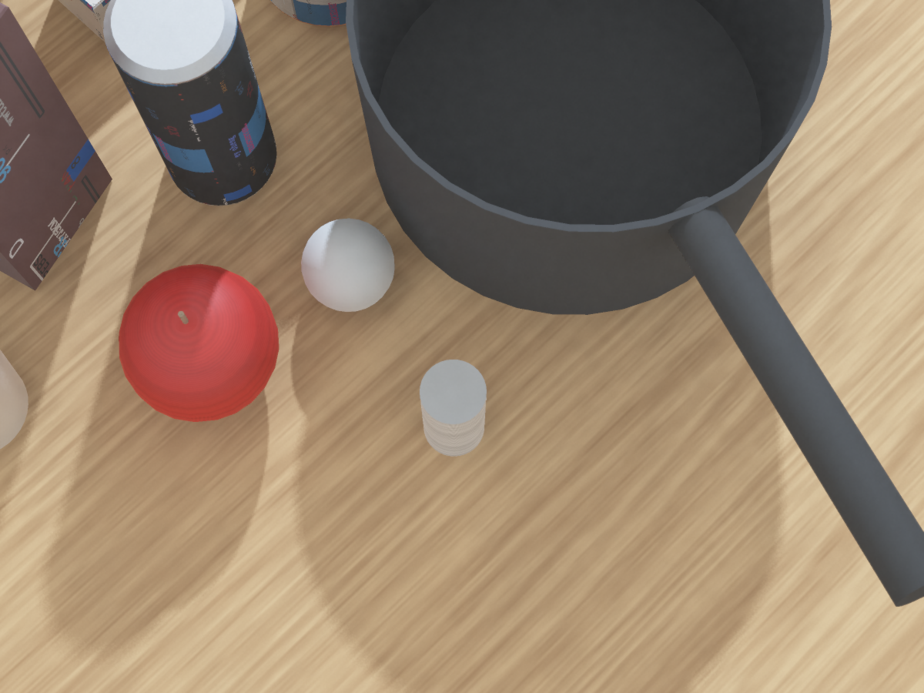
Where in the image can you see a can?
(195,94)

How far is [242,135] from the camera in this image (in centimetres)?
61.5

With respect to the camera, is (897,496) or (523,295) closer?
(897,496)

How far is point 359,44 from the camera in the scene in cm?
59.8

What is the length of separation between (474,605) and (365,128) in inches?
9.34

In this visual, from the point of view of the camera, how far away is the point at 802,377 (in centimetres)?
51.5

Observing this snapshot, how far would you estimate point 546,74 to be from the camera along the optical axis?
2.262ft

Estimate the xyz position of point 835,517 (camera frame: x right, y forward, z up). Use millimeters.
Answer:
(169, 631, -77)

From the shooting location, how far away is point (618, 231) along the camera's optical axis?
1.796 feet

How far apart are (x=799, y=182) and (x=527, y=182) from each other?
0.132 metres

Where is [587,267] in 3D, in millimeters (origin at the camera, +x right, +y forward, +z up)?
(53, 590, 33)

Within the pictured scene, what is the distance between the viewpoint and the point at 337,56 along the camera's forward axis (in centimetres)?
69.7

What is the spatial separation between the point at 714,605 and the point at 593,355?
0.414 ft

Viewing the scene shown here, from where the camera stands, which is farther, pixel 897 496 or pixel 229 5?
pixel 229 5

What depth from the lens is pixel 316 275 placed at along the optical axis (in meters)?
0.627

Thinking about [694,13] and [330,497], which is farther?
[694,13]

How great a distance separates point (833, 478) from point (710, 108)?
0.246 m

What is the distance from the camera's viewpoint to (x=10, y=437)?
2.091 feet
